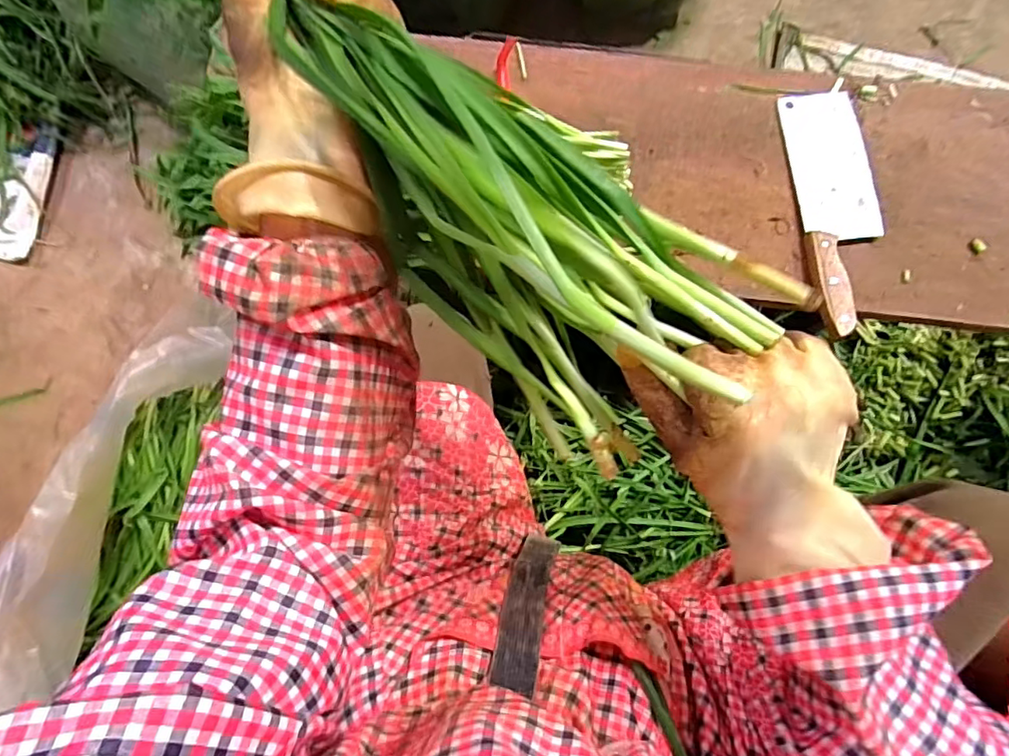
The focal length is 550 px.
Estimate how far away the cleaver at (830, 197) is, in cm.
57.0
